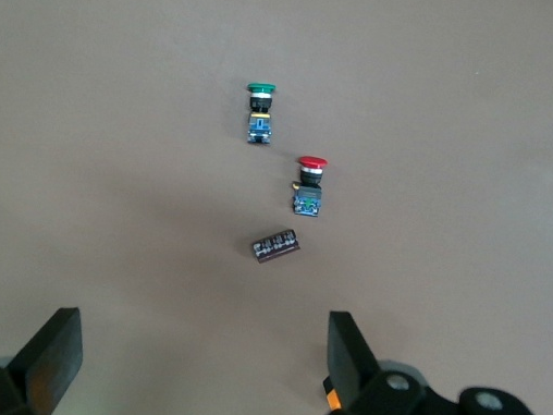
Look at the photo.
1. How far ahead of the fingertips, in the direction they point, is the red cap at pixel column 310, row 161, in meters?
I'd say 0.409 meters.
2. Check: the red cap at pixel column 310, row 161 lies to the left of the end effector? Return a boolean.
false
